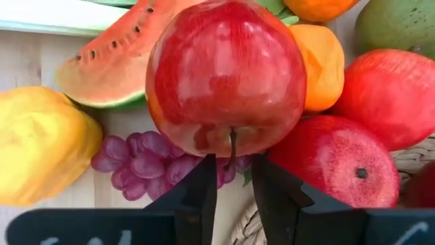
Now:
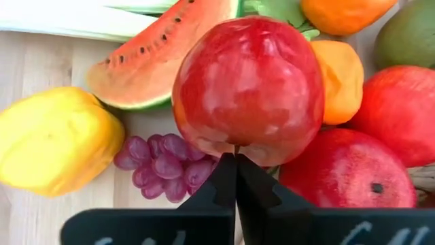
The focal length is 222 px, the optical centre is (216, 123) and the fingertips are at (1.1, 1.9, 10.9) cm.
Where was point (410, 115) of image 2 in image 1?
[391, 98]
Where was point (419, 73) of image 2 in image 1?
[397, 55]
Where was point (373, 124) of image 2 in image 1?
[355, 109]
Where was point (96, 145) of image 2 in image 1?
[68, 148]
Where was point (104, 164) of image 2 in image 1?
[81, 167]
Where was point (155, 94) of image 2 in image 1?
[131, 90]
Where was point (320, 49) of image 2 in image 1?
[299, 33]
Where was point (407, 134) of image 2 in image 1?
[389, 117]
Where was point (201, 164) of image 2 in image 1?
[184, 160]
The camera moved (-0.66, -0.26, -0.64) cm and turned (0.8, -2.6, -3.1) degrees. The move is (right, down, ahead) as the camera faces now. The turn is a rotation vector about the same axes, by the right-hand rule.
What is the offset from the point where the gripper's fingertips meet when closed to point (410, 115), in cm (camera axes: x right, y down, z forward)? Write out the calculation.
Match in image 1: (391, 98)
Lens distortion: small
Without the rotation = (391, 98) rotated by (-0.8, 2.6, 3.1) degrees = (409, 110)
Parallax in y = 110 - 115 = -5 px, too small to triangulate
Depth by eye ≈ 14.3 cm
Right of the camera ≈ 12.7 cm
Down from the camera ≈ -0.6 cm
Offset = (right, down, depth) - fingertips = (12.7, -0.6, 14.3) - (1.1, 1.9, 10.9) = (11.6, -2.5, 3.4) cm
Between the fingers? no
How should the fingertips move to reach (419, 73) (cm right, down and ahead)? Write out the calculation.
Match in image 1: (397, 55)
Lens distortion: small
Without the rotation = (397, 55) rotated by (-0.8, 2.6, 3.1) degrees = (417, 66)
Parallax in y = 66 - 73 = -7 px, too small to triangulate
Depth by eye ≈ 14.7 cm
Right of the camera ≈ 13.6 cm
Down from the camera ≈ -3.4 cm
Offset = (right, down, depth) - fingertips = (13.6, -3.4, 14.7) - (1.1, 1.9, 10.9) = (12.5, -5.3, 3.8) cm
Between the fingers? no
